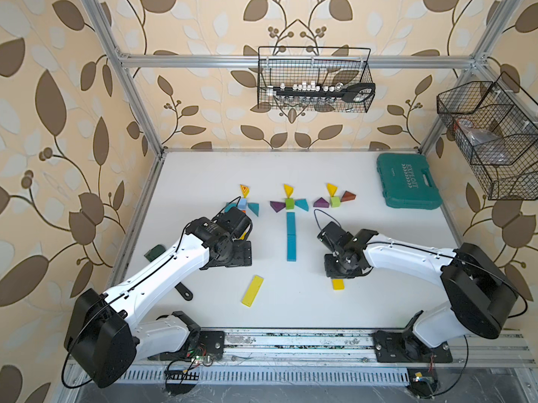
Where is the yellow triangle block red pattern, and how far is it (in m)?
(245, 190), 1.064 m
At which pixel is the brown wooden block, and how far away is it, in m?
(348, 196), 1.044 m
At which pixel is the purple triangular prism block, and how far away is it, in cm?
(277, 206), 103.4 cm
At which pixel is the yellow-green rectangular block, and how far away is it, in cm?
(254, 288), 85.8 cm
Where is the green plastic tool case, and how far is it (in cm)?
(407, 181), 105.7 cm
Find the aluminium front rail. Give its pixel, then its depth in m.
(357, 346), 0.762 m
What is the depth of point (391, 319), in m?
0.802
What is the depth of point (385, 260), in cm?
58.1
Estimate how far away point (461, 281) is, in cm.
44.3
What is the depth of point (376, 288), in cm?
86.6
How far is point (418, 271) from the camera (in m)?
0.521
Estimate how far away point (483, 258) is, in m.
0.471
